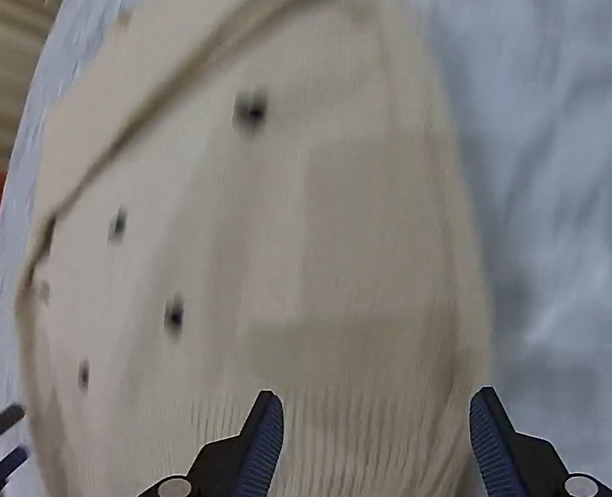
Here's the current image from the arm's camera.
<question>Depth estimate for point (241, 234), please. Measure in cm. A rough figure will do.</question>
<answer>Around 23 cm</answer>
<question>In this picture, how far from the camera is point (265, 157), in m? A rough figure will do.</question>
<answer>Around 0.24 m</answer>
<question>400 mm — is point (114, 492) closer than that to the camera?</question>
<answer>Yes</answer>
